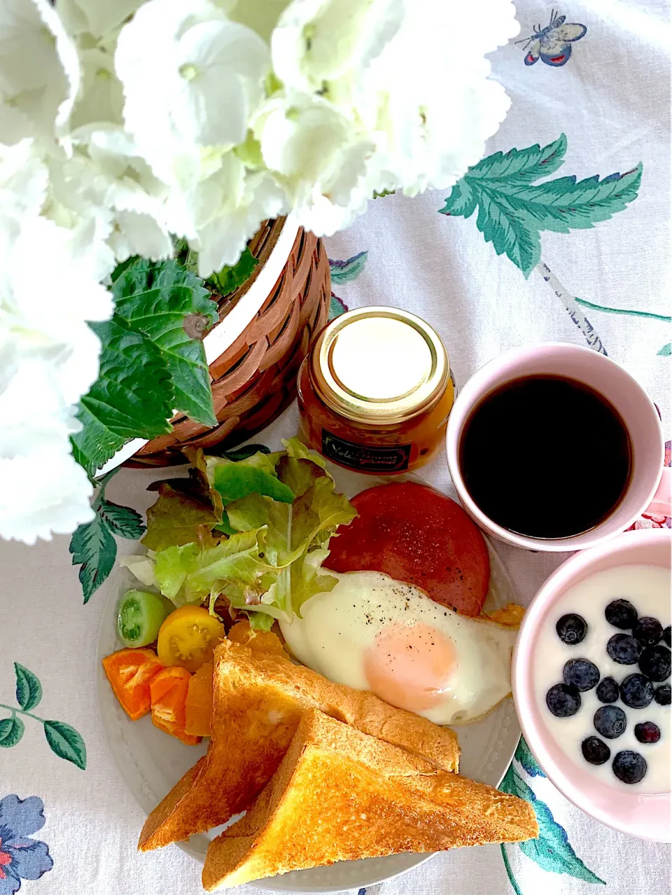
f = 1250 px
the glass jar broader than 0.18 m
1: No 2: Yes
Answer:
1: No
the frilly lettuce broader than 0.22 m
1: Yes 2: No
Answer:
2: No
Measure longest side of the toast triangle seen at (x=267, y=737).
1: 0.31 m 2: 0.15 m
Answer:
2: 0.15 m
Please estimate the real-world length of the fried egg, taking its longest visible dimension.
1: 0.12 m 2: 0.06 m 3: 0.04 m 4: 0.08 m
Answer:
1: 0.12 m
